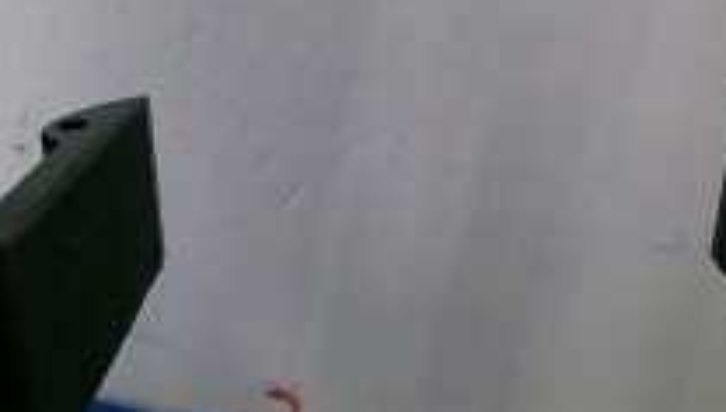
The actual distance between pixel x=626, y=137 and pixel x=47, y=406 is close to 14 centimeters.
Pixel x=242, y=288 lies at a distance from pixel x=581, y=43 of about 10 centimeters.
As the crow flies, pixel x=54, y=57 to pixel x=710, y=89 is 16 centimeters.
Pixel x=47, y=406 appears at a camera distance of 7 centimeters.
